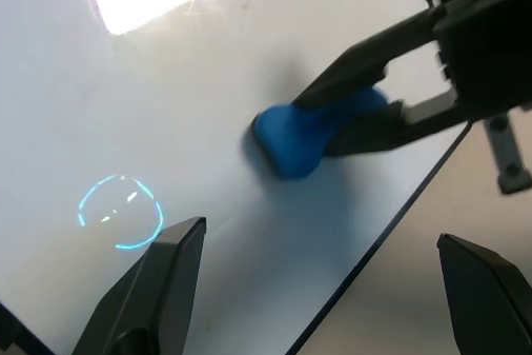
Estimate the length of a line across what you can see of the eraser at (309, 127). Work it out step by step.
Real size ≈ 6.6 cm
Edges: (266, 155), (373, 88)
Size in pixels = √((373 - 266)² + (155 - 88)²) = 126 px
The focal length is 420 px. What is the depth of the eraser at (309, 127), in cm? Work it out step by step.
Distance = focal length × real size / size in pixels = 420 × 6.6 / 126 = 22.0 cm
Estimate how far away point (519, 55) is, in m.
0.150
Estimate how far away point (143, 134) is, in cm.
17.6
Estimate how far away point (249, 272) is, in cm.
21.7
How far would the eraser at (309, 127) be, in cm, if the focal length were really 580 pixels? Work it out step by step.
Distance = focal length × real size / size in pixels = 580 × 6.6 / 126 = 30.4 cm
